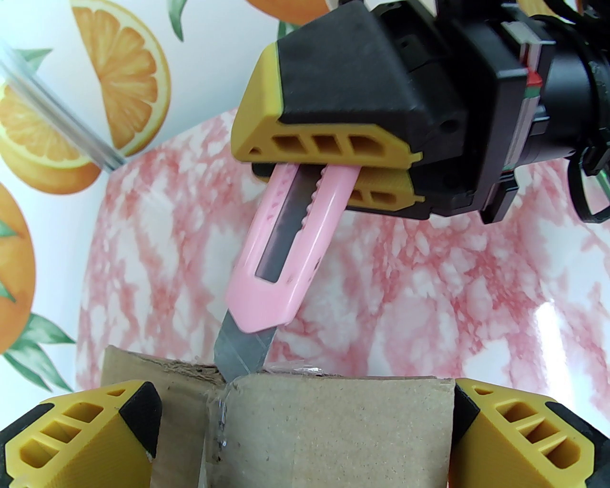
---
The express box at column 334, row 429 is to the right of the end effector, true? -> Yes.
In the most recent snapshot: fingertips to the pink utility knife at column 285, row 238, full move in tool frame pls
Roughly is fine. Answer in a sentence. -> It's 0 cm to the right, 4 cm up and 3 cm forward.
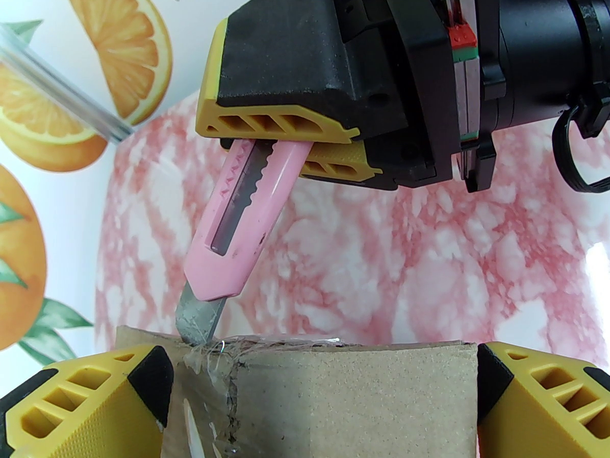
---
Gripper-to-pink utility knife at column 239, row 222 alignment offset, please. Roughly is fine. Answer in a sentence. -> Slide 2 cm to the left and 3 cm up.
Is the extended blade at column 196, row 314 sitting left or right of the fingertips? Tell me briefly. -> Should be left.
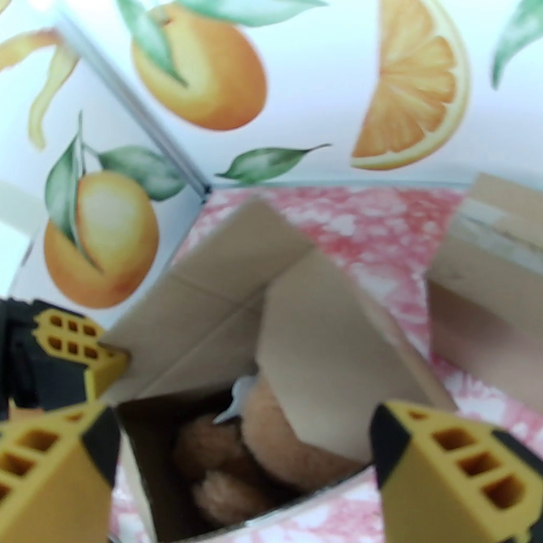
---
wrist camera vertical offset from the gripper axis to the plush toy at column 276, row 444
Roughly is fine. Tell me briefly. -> Target offset 13 cm down.
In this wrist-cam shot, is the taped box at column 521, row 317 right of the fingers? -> Yes.
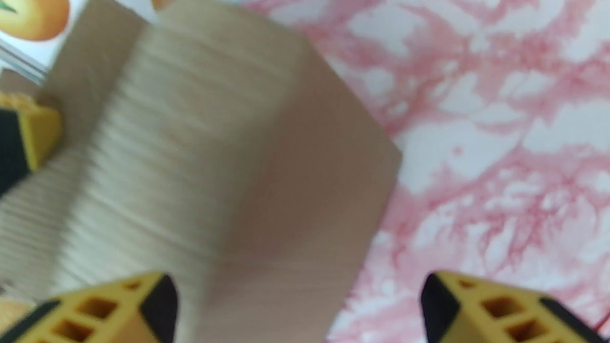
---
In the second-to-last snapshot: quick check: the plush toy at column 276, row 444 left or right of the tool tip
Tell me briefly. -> The plush toy at column 276, row 444? right.
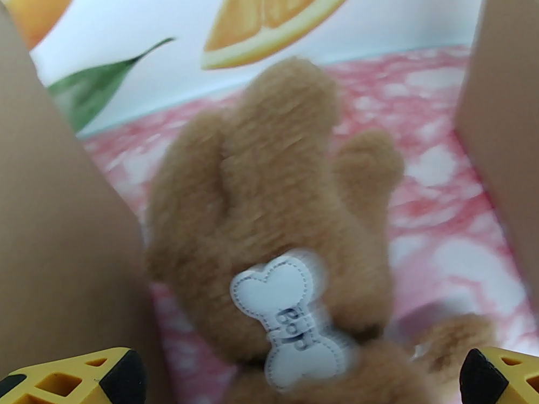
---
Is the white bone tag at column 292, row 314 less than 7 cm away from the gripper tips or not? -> Yes.
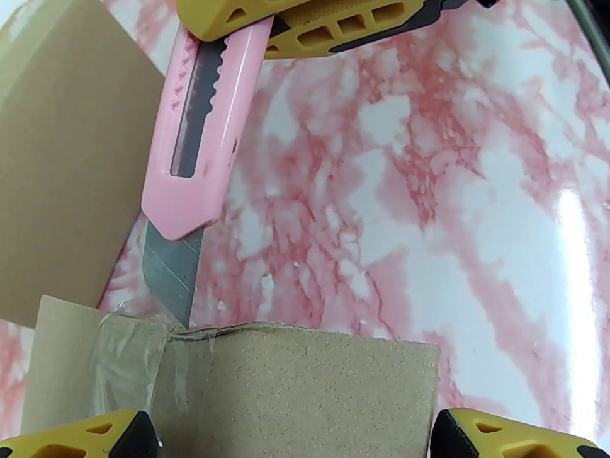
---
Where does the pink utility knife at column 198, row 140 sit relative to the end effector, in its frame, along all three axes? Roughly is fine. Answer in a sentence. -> 2 cm to the left, 5 cm up and 5 cm forward to get there.
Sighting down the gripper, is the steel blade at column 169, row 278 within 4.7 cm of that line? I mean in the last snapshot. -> Yes.
